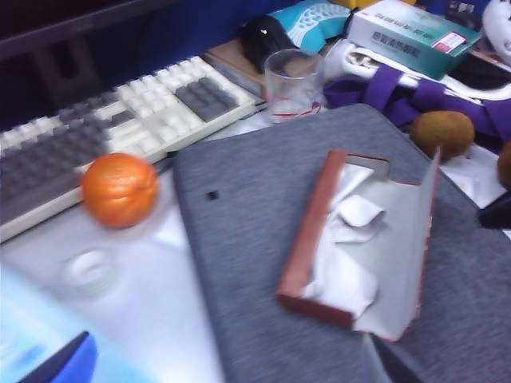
**Is the breadth of the orange located at (120, 183) smaller than 160 millimetres? Answer yes or no.**
Yes

**Find the depth of the orange located at (120, 183). [millimeters]**
~356 millimetres

